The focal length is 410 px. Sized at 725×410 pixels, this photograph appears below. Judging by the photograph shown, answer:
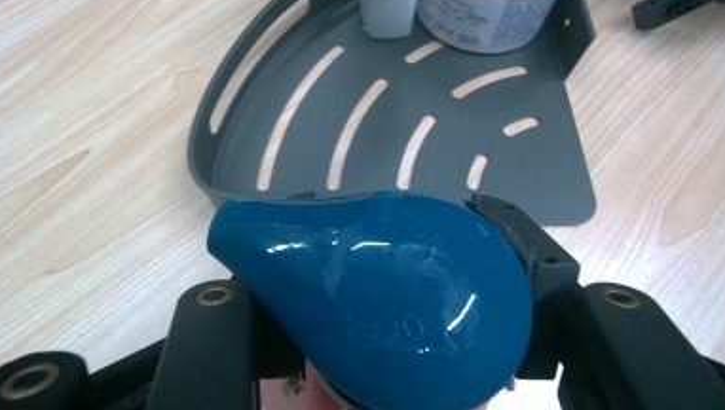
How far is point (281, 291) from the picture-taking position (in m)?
0.075

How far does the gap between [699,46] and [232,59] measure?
12.45 inches

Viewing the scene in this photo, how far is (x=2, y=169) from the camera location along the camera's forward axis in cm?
23.6

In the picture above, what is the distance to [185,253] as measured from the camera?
0.724 feet

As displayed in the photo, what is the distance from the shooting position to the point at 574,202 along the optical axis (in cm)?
23.9

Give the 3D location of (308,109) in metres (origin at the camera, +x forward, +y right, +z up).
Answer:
(0.259, -0.034, 0.060)

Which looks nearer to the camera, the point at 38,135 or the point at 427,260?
the point at 427,260

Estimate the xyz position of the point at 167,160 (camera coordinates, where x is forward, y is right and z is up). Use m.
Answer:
(0.242, -0.116, 0.026)

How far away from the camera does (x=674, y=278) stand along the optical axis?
8.86 inches

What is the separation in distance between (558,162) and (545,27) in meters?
0.107

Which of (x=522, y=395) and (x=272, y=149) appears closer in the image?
(x=522, y=395)

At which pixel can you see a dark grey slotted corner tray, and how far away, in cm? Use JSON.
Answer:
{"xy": [539, 177], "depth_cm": 24.5}

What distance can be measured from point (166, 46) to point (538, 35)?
255 millimetres

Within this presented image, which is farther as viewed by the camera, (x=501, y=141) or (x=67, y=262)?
(x=501, y=141)

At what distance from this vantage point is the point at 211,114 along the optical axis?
8.82 inches

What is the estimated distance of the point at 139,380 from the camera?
67 millimetres

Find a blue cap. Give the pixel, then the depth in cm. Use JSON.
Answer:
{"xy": [393, 300], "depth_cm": 7.0}

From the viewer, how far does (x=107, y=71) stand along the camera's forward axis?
26.7 cm

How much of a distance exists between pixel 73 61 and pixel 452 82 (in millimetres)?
251
